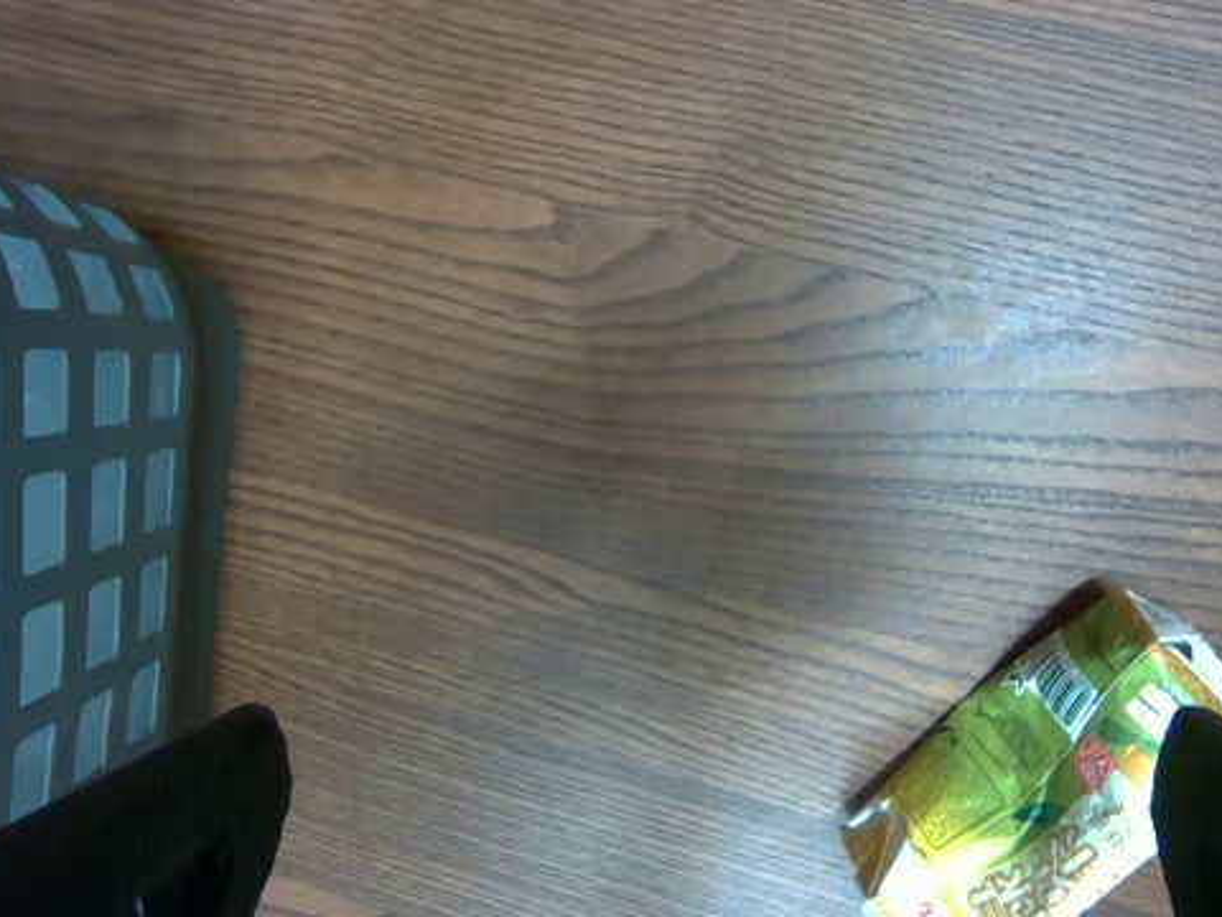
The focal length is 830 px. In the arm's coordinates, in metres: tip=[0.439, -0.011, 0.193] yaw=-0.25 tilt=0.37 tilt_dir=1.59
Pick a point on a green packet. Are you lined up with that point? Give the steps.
Green packet: pixel (999, 831)
Spot straight below the gripper: (759, 498)
Gap right in the image ≈ 0.078 m
Gap up in the image ≈ -0.097 m
Image right, in the arm's axes = (cos(yaw), sin(yaw)) = (cos(-0.25), sin(-0.25)) = (0.969, -0.247)
Image up, in the arm's axes = (-sin(yaw), cos(yaw)) = (0.247, 0.969)
Move = gap right * image right + gap up * image up = 0.078 * (0.969, -0.247) + (-0.097) * (0.247, 0.969) = (0.052, -0.113) m
Goal = tip + move = (0.439, -0.011) + (0.052, -0.113) = (0.491, -0.124) m
Distance to move = sqrt(0.052^2 + (-0.113)^2) = 0.124 m
Lined up (within 0.02 m)? 0.124 >= 0.02, so no
